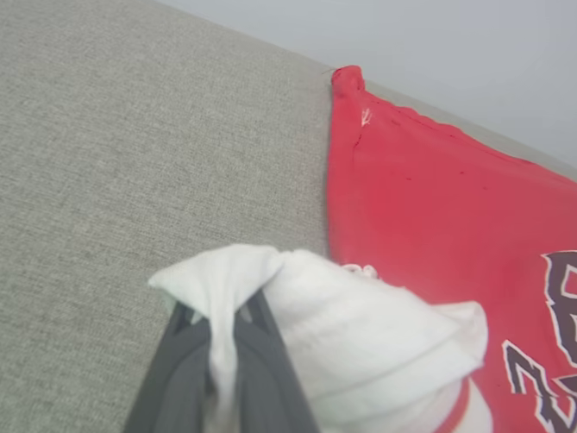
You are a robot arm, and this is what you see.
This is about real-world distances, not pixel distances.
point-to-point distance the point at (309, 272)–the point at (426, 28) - 0.553 m
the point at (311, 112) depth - 0.316 m
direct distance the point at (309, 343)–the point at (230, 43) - 0.325 m
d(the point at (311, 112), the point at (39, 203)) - 0.202 m
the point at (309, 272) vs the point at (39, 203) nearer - the point at (309, 272)
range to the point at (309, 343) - 0.099 m
